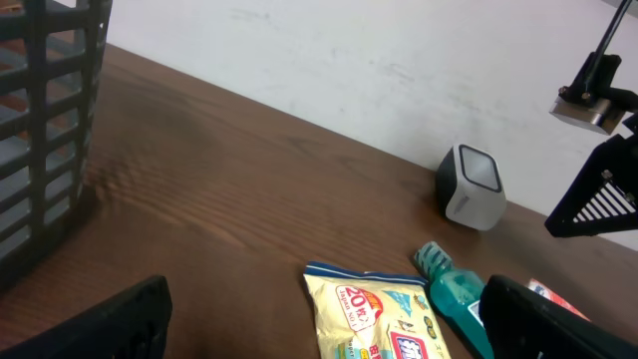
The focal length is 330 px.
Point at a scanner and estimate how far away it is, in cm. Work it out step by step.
Position in the image: (471, 184)
Opposite edges: (436, 174), (505, 201)
Size in pixels = sqrt((505 - 436)^2 + (201 - 174)^2) = 74 px
Physical size: about 11.8 cm
Distance from the camera = focal length * physical size / size in pixels = 330 * 11.8 / 74 = 52.6 cm
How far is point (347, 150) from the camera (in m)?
0.568
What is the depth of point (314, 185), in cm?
44.4
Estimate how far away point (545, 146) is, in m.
0.598
